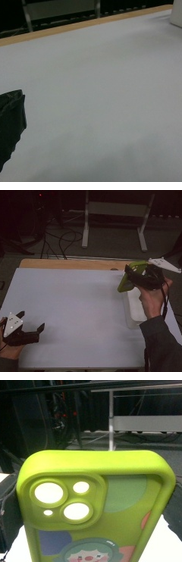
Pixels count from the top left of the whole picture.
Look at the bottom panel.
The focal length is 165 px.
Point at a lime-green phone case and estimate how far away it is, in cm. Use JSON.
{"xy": [94, 508], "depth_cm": 7.9}
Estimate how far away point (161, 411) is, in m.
1.74
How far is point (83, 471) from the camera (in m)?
0.07
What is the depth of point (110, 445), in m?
1.76
